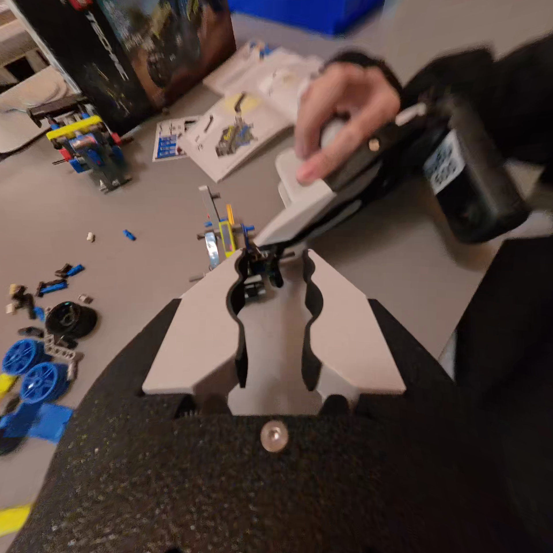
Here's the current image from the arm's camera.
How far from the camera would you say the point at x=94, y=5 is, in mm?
approximately 239 mm

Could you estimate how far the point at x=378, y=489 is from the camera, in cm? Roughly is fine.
approximately 4 cm

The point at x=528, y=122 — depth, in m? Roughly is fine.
approximately 0.20 m

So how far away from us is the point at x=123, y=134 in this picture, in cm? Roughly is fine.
approximately 33 cm

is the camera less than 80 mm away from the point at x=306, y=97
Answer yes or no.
no

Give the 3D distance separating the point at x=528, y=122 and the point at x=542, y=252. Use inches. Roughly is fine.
approximately 4 in

